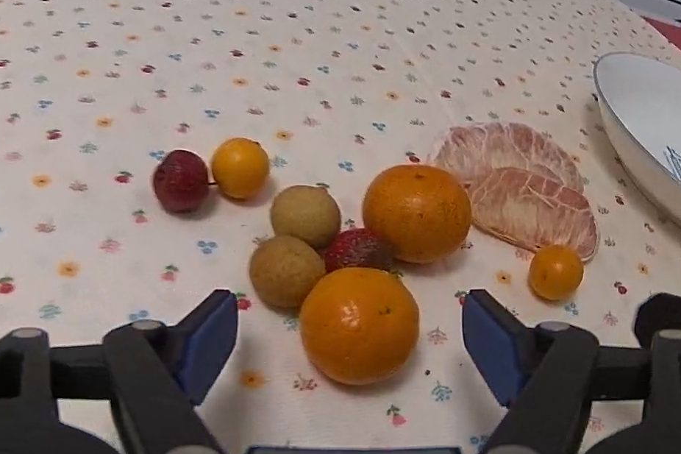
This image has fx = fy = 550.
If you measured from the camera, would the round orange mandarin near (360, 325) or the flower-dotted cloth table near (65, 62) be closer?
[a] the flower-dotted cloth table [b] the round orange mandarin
b
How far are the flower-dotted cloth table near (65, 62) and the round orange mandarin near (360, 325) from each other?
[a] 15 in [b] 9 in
b
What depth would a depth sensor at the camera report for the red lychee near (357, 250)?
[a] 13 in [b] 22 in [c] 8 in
c
